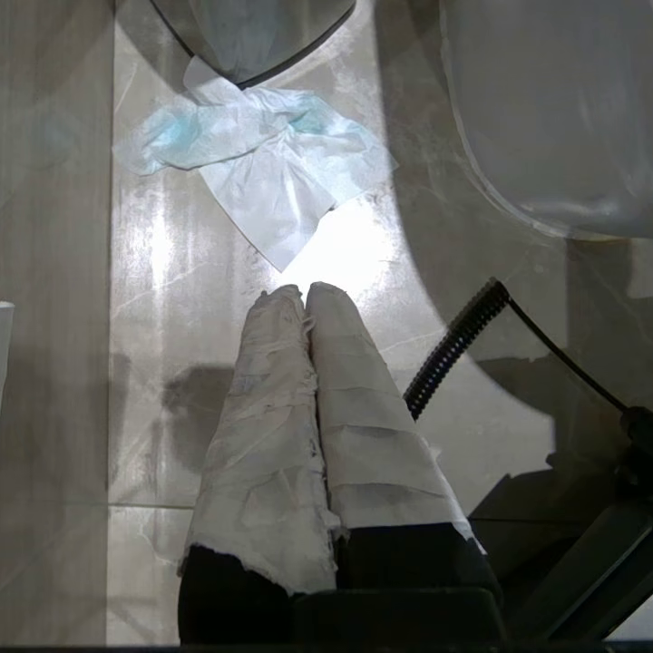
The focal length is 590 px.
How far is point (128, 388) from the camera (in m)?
0.610
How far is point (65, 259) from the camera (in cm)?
48.8
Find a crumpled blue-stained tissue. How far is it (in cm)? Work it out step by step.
Pixel: (264, 163)
Edges: (223, 209), (304, 91)
Span in the image = sqrt((304 - 223)^2 + (209 - 91)^2) = 143 px
Real span: about 14.4 cm
Distance = focal length * real span / span in the image = 590 * 14.4 / 143 = 59.4 cm
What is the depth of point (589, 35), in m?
0.358
